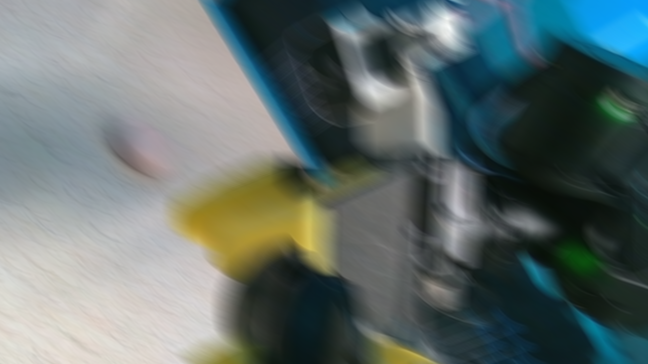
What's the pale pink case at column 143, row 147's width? 0.048 m
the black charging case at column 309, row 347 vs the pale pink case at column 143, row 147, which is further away The pale pink case
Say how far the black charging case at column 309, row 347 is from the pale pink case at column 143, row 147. 0.344 m
